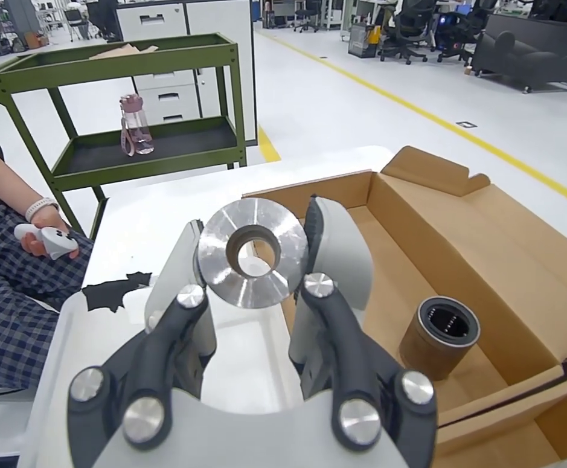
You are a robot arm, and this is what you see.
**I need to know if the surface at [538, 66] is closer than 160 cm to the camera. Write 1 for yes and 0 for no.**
0

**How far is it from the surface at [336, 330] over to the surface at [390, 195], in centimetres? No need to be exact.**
38 cm

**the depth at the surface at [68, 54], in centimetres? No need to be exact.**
86 cm

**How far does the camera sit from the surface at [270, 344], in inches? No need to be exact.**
13 in

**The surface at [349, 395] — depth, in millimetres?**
64 mm

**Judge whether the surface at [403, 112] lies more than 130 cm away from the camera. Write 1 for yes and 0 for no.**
1

